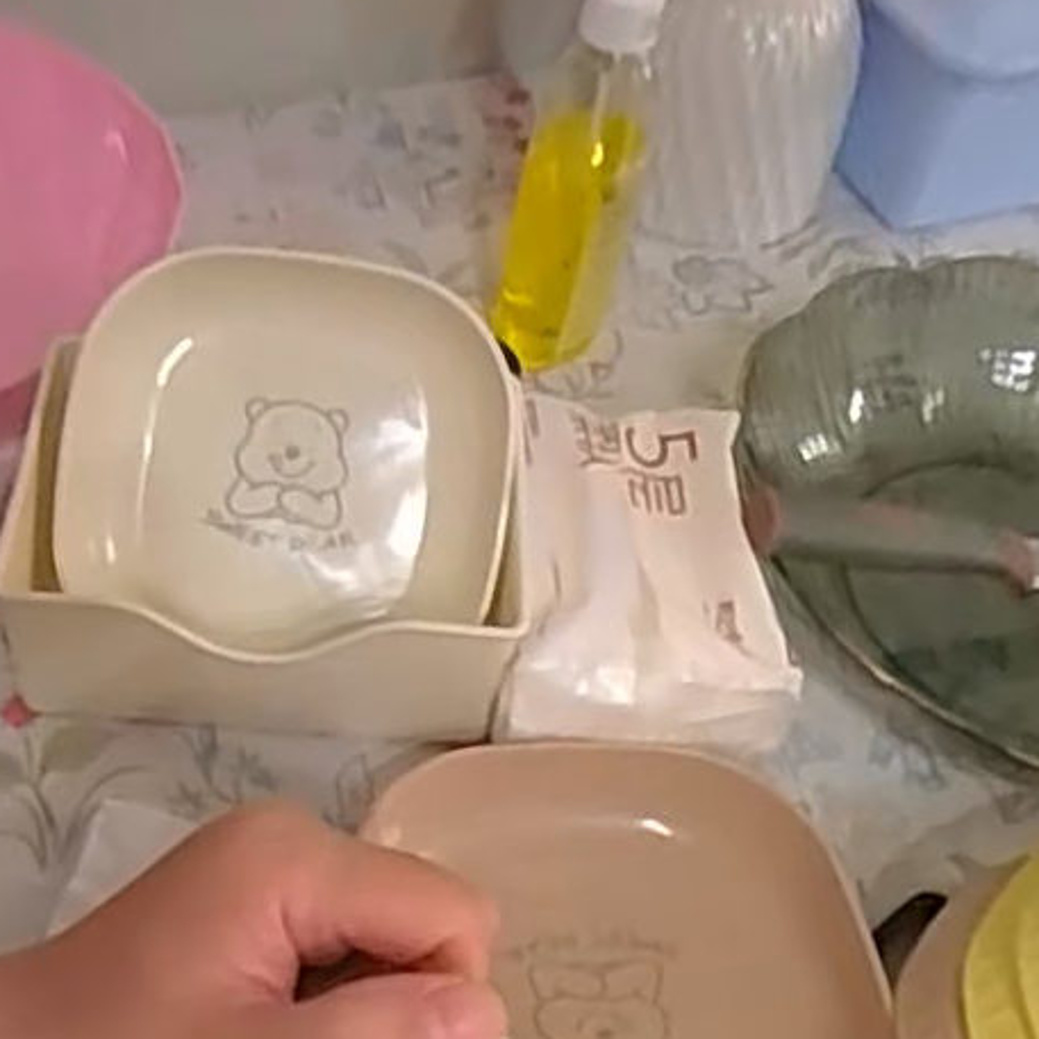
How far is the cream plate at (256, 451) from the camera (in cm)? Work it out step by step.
Endpoints: (57, 451), (521, 451)
True span ≈ 15.4 cm
Span in pixels = 521 - 57 = 464 px
Focal length ≈ 1470 px
Distance from the camera = focal length · true span / span in pixels = 1470 · 15.4 / 464 = 48.8 cm
